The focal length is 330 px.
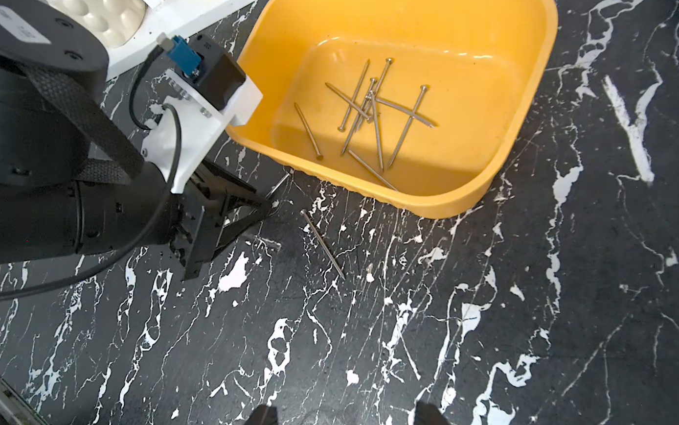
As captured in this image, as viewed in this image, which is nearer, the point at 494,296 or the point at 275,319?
the point at 494,296

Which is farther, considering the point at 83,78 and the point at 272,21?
the point at 272,21

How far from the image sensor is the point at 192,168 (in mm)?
235

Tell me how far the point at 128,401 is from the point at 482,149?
0.41 meters

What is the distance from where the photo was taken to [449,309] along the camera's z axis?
0.24 m

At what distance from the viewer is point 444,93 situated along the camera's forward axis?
28.9 cm

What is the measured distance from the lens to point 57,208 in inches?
7.47

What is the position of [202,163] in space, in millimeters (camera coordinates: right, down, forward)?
(-109, -36, 268)

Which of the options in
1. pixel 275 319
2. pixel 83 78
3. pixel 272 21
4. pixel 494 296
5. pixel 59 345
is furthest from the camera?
pixel 59 345

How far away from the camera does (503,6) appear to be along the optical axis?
0.24 metres

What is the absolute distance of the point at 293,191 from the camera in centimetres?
32.8

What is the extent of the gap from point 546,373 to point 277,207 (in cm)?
25.3

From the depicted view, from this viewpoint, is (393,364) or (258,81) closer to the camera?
(393,364)

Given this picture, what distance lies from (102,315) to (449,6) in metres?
0.46

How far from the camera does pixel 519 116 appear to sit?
0.638ft

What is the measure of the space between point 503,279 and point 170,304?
1.055 ft

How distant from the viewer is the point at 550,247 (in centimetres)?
22.5

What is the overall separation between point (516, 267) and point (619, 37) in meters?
0.18

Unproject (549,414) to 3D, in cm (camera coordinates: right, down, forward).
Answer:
(13.2, 11.8, 19.7)

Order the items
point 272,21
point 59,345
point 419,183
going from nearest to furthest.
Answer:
point 419,183, point 272,21, point 59,345

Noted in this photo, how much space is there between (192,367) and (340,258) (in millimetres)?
178

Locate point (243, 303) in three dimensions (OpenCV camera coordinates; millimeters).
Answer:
(-91, 82, 312)

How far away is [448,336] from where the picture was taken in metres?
0.23
